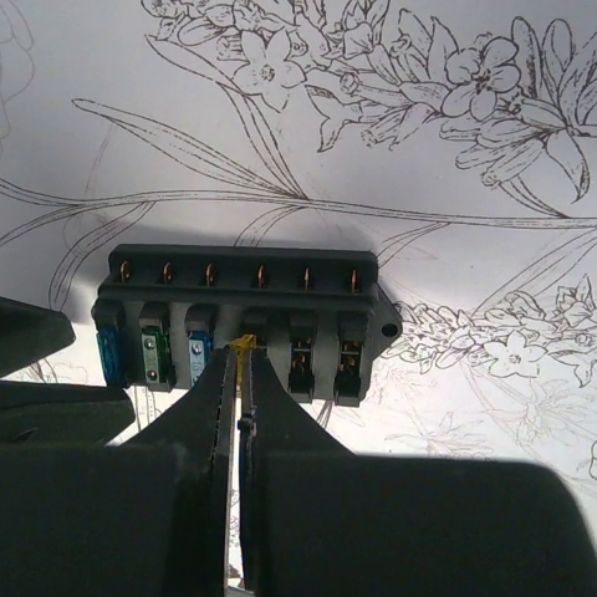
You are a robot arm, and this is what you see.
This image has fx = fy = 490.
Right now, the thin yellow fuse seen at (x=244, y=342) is 8mm from the gripper tips.
